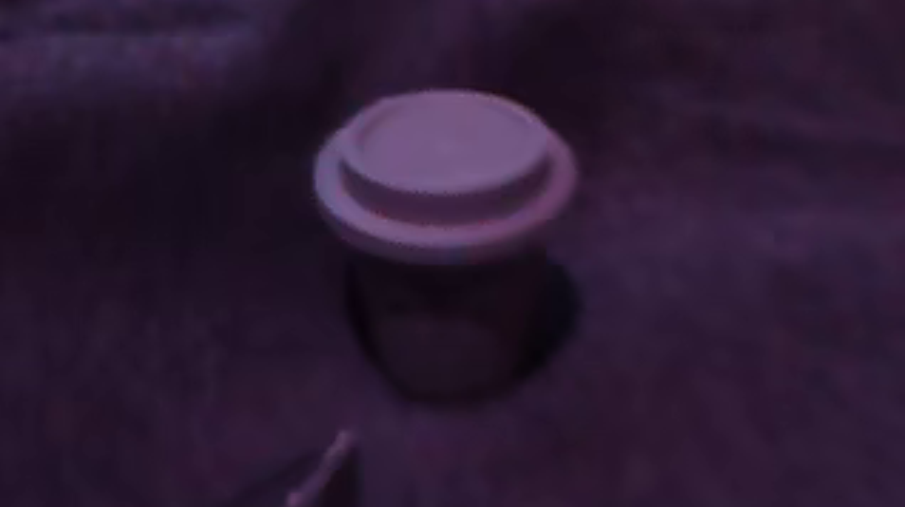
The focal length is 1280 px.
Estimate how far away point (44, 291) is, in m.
0.185
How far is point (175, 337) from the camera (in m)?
0.189
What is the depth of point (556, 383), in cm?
19.4
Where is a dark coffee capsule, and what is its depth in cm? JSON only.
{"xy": [442, 237], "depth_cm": 16.9}
